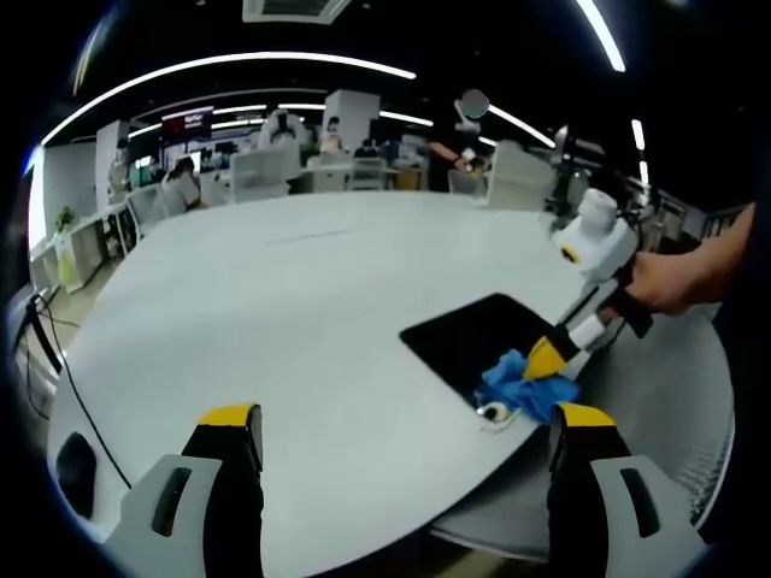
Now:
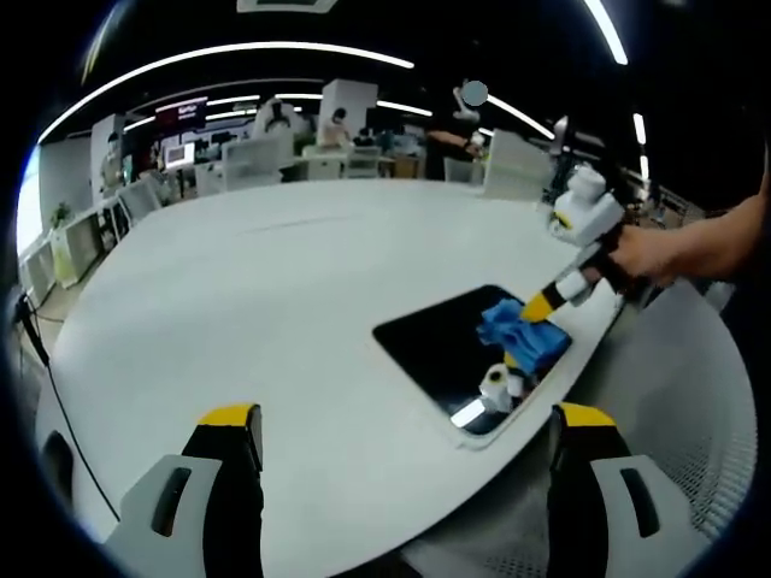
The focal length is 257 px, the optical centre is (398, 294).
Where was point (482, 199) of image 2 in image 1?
[486, 211]
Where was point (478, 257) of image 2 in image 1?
[485, 268]
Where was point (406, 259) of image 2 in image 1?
[419, 271]
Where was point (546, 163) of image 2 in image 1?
[547, 172]
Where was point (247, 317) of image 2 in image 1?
[275, 325]
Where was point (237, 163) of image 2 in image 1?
[245, 173]
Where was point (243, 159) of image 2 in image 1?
[250, 169]
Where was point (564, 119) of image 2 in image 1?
[564, 128]
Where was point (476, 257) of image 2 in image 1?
[483, 268]
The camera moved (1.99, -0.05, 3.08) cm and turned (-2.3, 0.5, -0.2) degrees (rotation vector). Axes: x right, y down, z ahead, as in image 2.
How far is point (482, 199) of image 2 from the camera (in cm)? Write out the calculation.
Same point in image 1: (486, 211)
Lens distortion: too large to triangulate
Depth by eye ~ 115.4 cm
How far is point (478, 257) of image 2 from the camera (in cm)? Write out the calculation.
Same point in image 1: (485, 268)
Lens distortion: small
Corrected for the turn = (485, 268) rotated by (2.3, -0.5, 0.2) degrees = (483, 258)
Shift in x = 483 - 478 = 5 px, too small to triangulate
Depth by eye ~ 49.5 cm
